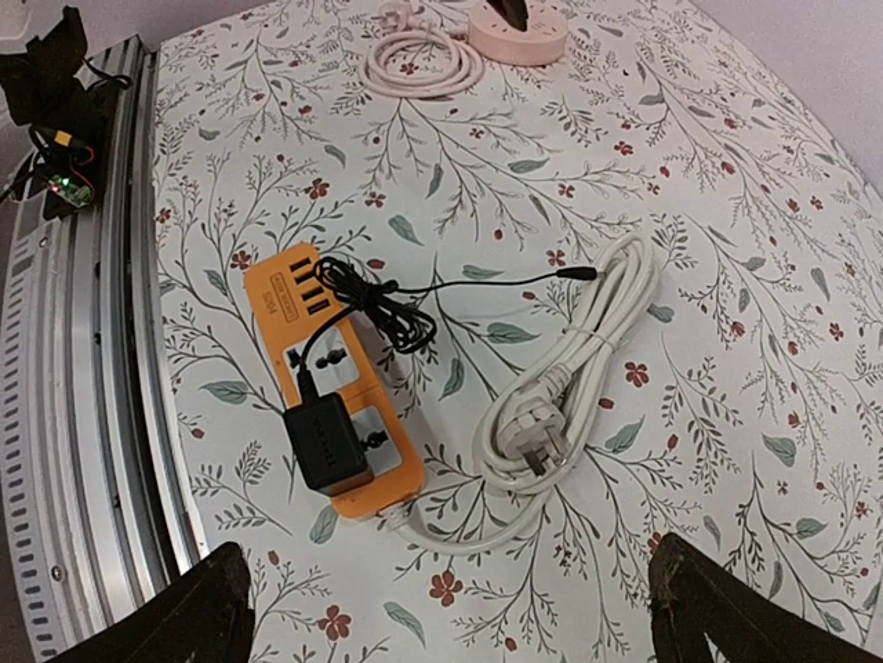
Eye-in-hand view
Measured against the plug at [326, 445] and the orange power strip, the gripper tips sit closer to the plug.
On the wrist cam picture, the pink round socket is away from where the fingers aim, vertically, by 17 centimeters up.
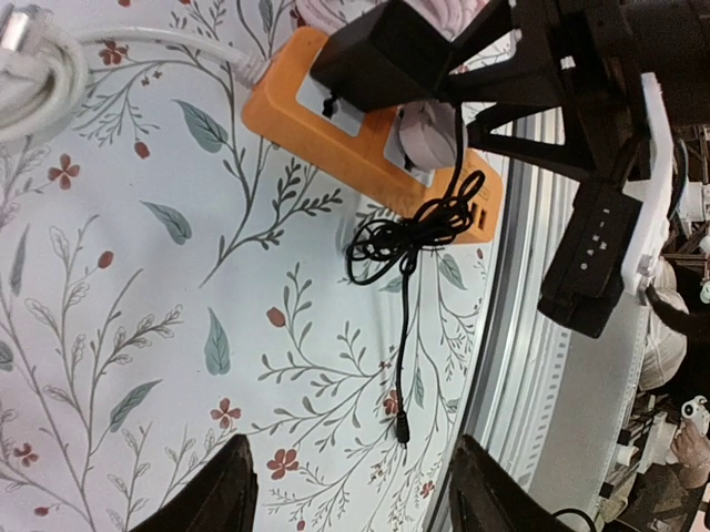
On the wrist cam picture, the orange power strip is away from where the fingers aim, vertically, by 8 centimeters up.
